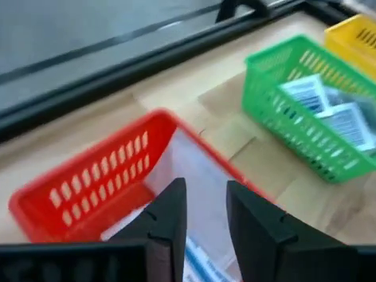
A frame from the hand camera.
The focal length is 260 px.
Give me the range from the camera to the red bin at (89, 191).
17.5 cm
Lateral offset direction of the red bin at (89, 191) relative to the TCP: left or right?
left
Is the red bin at (89, 191) higher or lower than the gripper's aim point in the wrist camera, and by what distance?
3.4 cm down
Is moving up or moving down in the wrist cam view what aims the gripper at the blue-striped packet at (204, 267)?
down
